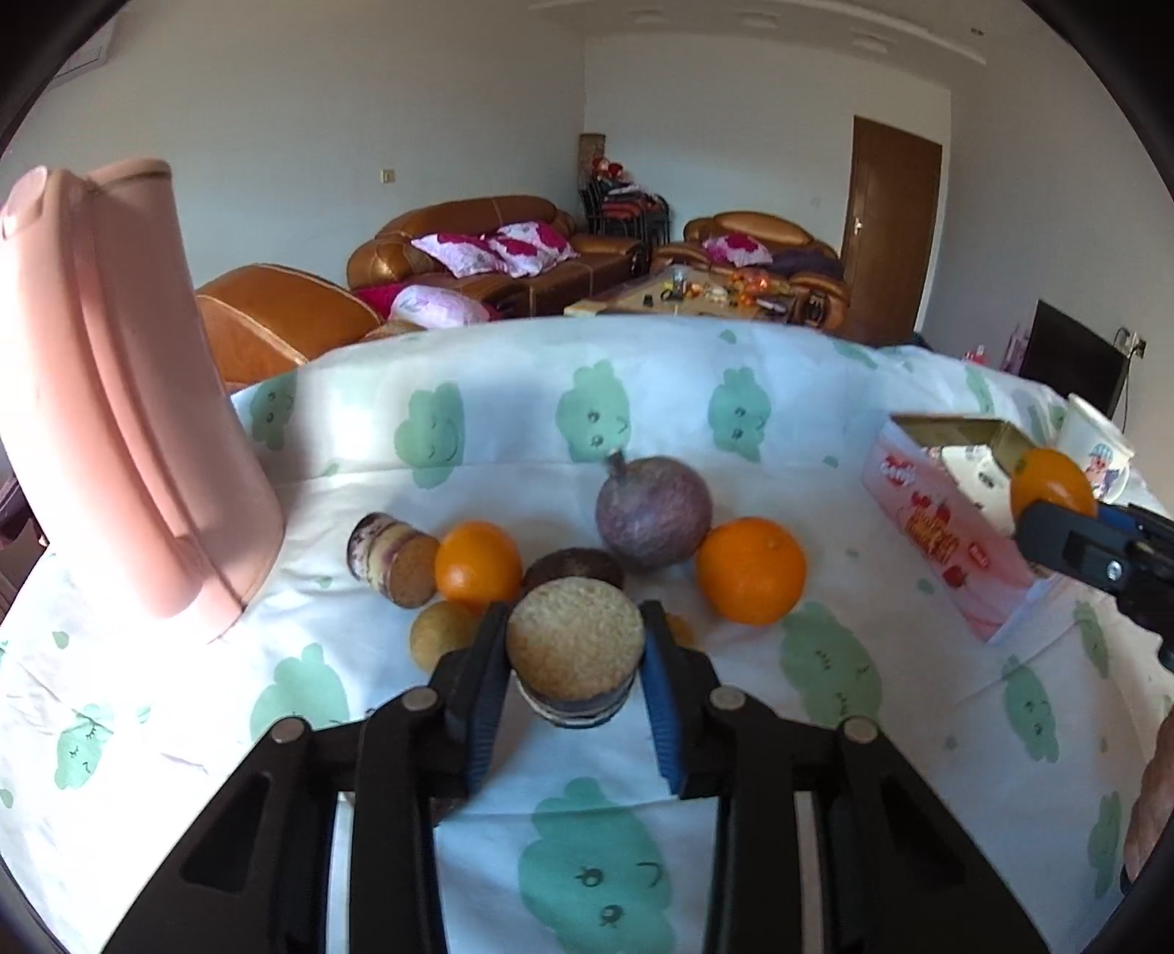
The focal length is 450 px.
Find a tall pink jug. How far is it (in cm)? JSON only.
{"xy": [189, 501], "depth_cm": 13.7}
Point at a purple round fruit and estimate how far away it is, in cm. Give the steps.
Pixel: (654, 508)
Edge pixels: (595, 508), (712, 518)
Span in the image = sqrt((712 - 595)^2 + (518 - 508)^2) = 117 px
True span ≈ 4.8 cm
Distance = focal length * true span / span in the image = 450 * 4.8 / 117 = 18.5 cm
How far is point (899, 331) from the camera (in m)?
3.246
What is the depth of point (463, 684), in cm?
8.5
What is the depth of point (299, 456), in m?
0.243
